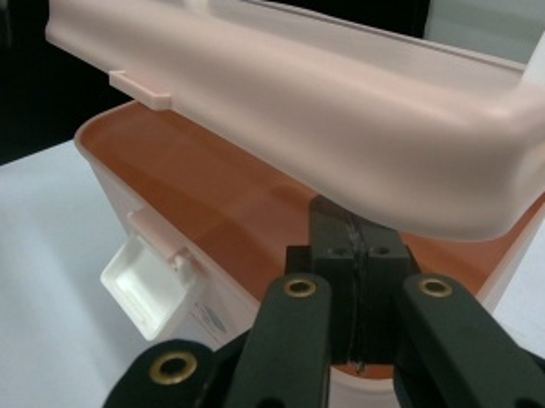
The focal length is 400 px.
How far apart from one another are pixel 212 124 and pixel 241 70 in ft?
0.06

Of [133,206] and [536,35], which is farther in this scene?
[536,35]

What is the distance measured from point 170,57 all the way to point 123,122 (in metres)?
0.14

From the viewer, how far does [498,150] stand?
0.06 m

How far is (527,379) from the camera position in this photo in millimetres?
48

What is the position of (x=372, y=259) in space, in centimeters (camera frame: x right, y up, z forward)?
(2.0, -1.1, 7.6)

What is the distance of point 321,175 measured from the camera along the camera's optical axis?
0.08 m

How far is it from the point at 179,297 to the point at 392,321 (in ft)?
0.34

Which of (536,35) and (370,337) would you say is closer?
(370,337)

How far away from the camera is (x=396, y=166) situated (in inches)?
2.76

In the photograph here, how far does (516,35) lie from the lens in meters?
1.42

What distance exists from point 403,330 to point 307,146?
0.134 ft

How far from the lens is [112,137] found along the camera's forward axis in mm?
237

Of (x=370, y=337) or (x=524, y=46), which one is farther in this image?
(x=524, y=46)

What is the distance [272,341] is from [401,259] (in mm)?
33

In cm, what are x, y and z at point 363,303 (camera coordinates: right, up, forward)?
(1.8, -2.0, 7.7)

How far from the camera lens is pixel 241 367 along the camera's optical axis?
0.05 m

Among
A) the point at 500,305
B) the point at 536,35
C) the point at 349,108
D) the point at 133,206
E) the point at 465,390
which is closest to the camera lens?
the point at 465,390

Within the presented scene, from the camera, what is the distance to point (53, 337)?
0.915ft

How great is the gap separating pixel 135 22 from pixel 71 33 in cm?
6.5

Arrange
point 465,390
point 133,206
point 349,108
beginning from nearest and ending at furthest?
point 465,390, point 349,108, point 133,206

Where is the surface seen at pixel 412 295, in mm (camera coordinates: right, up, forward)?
(24, -16, 66)

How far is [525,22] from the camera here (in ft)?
4.49
